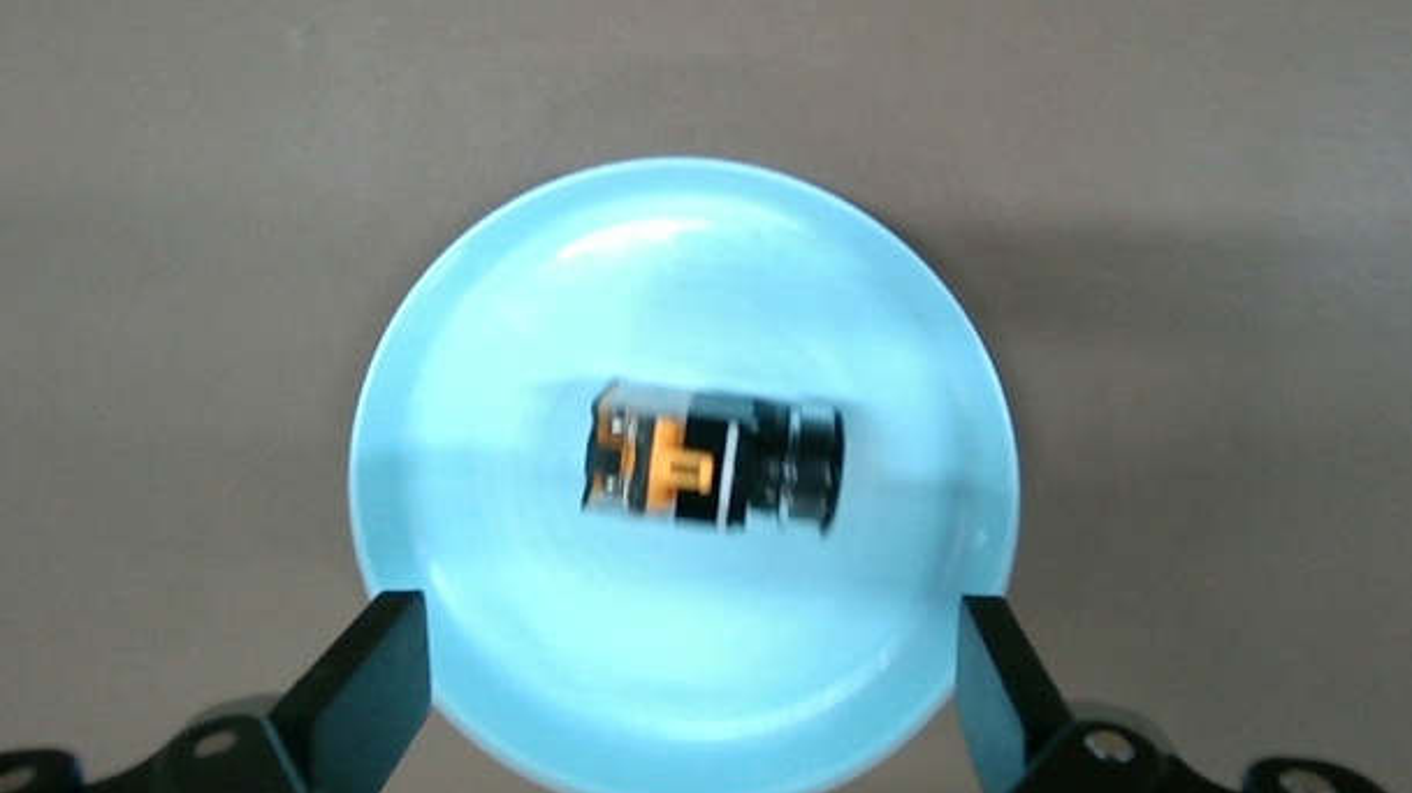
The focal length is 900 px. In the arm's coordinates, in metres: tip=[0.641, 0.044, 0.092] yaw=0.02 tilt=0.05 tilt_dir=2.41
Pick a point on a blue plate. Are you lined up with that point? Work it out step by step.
Blue plate: at (467, 432)
Spot straight below the gripper: (719, 536)
Gap right in the image ≈ -0.075 m
Gap up in the image ≈ 0.021 m
Image right, in the arm's axes = (cos(yaw), sin(yaw)) = (cos(0.02), sin(0.02)) = (1.000, 0.020)
Image up, in the arm's axes = (-sin(yaw), cos(yaw)) = (-0.020, 1.000)
Move = gap right · image right + gap up · image up = -0.075 · (1.000, 0.020) + 0.021 · (-0.020, 1.000) = (-0.075, 0.019) m
New position = tip + move = (0.641, 0.044) + (-0.075, 0.019) = (0.566, 0.063) m
Length of the move = √((-0.075)² + 0.019²) = 0.077 m
Lined up (within 0.02 m)? 0.077 ≥ 0.02, so no
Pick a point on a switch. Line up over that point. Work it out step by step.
Switch: at (715, 455)
Spot straight below the gripper: (719, 536)
Gap right in the image ≈ 0.000 m
Gap up in the image ≈ 0.021 m
Image right, in the arm's axes = (cos(yaw), sin(yaw)) = (cos(0.02), sin(0.02)) = (1.000, 0.020)
Image up, in the arm's axes = (-sin(yaw), cos(yaw)) = (-0.020, 1.000)
Move = gap right · image right + gap up · image up = 0.000 · (1.000, 0.020) + 0.021 · (-0.020, 1.000) = (0.000, 0.021) m
New position = tip + move = (0.641, 0.044) + (0.000, 0.021) = (0.641, 0.065) m
Length of the move = √(0.000² + 0.021²) = 0.021 m
Lined up to begin with (within 0.02 m)? 0.021 ≥ 0.02, so no
